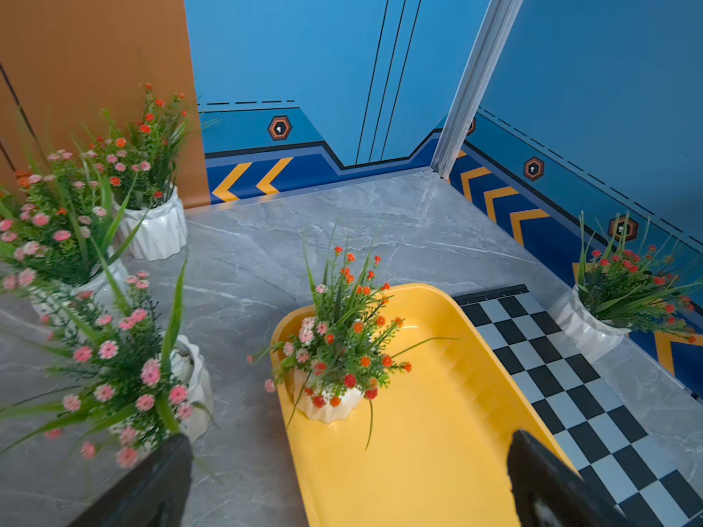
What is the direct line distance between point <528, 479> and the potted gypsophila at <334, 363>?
17.8 cm
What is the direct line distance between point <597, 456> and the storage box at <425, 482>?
20.0 cm
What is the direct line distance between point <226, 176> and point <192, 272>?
20.4 cm
